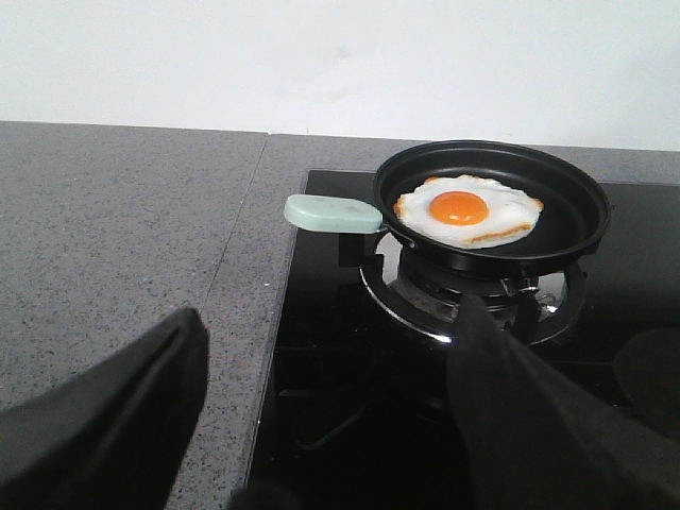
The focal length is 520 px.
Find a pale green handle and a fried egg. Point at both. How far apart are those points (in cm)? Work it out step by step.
Pale green handle: at (315, 213), depth ≈ 29.9 cm
Fried egg: at (463, 211), depth ≈ 37.9 cm
Gap across the image ≈ 10.4 cm
Depth gap = 37.9 - 29.9 = 8.0 cm
Distance = sqrt(gap across the image^2 + depth gap^2) = sqrt(10.4^2 + 8.0^2) = 13.1 cm
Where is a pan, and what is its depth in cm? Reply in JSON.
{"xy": [572, 223], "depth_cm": 38.1}
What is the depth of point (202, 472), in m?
0.289
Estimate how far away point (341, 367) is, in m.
0.351
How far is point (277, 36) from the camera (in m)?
0.599
